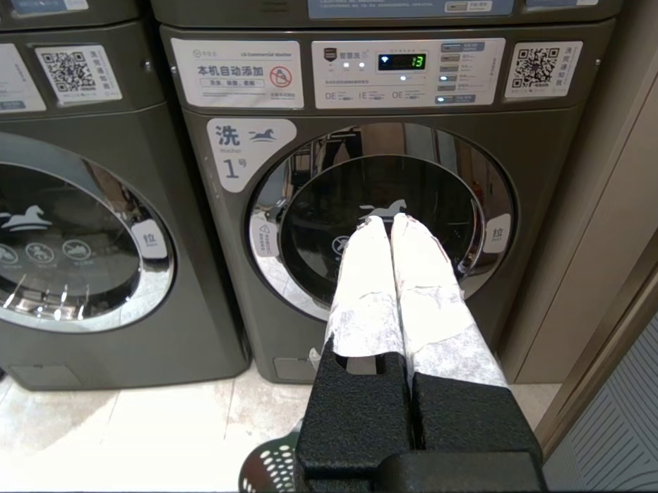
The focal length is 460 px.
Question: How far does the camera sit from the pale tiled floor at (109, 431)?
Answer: 128.7 cm

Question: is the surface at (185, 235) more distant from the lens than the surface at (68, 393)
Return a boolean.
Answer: false

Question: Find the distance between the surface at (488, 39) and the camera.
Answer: 65.3 cm

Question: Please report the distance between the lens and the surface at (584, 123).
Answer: 81.9 cm

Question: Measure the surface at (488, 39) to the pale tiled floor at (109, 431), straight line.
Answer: 131.9 cm

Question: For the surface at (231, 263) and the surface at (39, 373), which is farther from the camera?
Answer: the surface at (39, 373)

